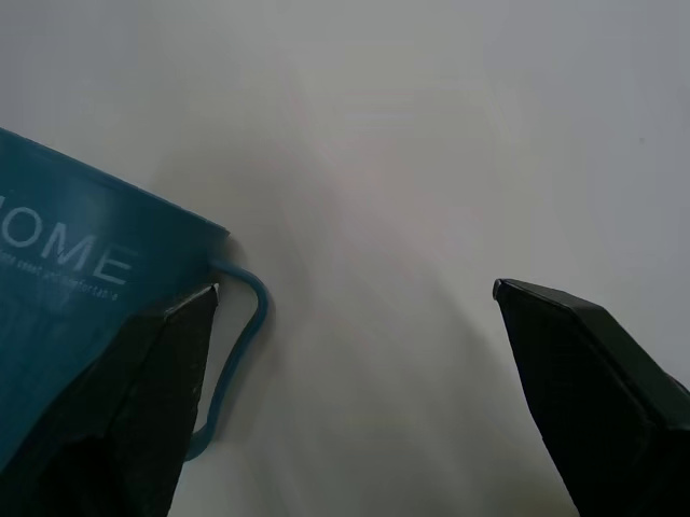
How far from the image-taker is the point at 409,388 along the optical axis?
12.5 cm

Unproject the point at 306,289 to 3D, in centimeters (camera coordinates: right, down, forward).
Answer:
(-1.1, 1.0, 14.4)

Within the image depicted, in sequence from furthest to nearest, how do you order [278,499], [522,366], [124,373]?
[278,499] > [522,366] > [124,373]

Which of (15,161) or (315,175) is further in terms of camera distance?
(315,175)

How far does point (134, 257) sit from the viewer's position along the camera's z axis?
0.11 meters

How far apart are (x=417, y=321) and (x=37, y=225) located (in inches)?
4.19

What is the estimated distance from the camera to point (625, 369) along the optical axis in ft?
0.20

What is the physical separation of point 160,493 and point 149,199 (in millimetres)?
74

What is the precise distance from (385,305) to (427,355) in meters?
0.02

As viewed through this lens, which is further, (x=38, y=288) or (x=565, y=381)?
(x=38, y=288)

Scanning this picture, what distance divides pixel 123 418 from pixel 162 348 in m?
0.01

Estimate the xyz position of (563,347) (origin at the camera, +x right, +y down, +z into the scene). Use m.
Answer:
(0.039, 0.016, 0.074)

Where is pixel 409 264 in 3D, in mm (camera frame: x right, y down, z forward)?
(22, 2, 136)

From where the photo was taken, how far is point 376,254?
0.14 metres

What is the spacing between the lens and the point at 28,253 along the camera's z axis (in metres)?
0.11

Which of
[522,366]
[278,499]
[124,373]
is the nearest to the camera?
[124,373]

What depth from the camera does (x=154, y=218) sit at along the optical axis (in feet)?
0.38

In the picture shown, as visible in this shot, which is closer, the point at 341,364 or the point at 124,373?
the point at 124,373

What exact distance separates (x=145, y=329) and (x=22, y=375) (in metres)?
0.06

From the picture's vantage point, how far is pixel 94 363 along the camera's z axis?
0.06 metres

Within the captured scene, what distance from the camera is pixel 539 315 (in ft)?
0.27

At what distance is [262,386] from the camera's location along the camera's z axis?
0.459 ft

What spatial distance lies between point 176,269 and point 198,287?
0.02m
